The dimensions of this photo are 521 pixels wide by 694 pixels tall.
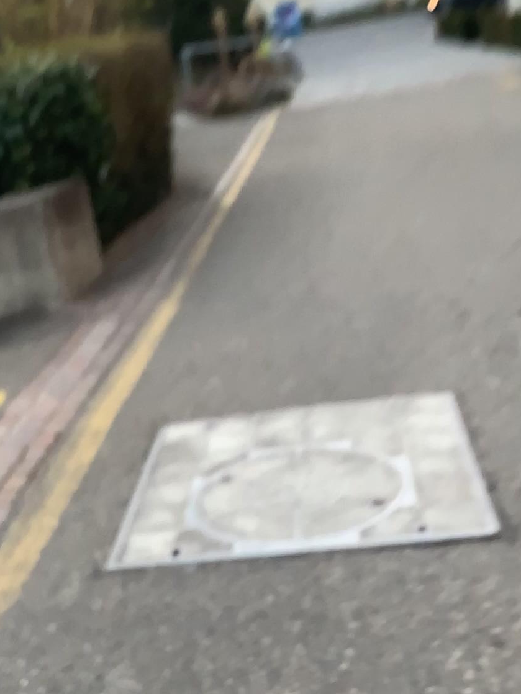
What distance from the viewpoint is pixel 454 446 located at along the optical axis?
323 centimetres

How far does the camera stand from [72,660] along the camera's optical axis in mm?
2390

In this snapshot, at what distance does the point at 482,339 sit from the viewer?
4.23 metres

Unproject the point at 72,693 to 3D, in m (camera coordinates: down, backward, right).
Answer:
(0.79, -2.27, -0.43)

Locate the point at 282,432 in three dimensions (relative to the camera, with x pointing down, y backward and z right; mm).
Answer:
(301, -3535, 76)

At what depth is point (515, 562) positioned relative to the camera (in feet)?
8.32

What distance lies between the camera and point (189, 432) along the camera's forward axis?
3658 mm

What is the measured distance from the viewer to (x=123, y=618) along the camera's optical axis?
2.54 meters

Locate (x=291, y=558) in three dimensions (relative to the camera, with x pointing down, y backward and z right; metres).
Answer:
(0.57, -2.71, 0.08)

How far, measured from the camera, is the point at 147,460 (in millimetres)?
3470

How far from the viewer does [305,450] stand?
11.0 ft

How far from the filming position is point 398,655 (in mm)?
2234
